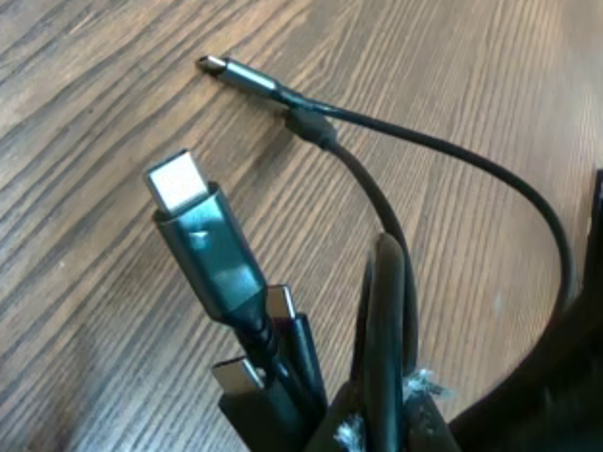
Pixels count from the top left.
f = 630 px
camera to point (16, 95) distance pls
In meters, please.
approximately 0.19 meters
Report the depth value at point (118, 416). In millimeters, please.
approximately 192 millimeters
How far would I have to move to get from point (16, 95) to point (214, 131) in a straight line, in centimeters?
approximately 7 centimeters
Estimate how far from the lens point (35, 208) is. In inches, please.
approximately 7 inches
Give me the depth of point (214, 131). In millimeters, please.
approximately 235 millimeters
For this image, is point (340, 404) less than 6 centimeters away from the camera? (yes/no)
no
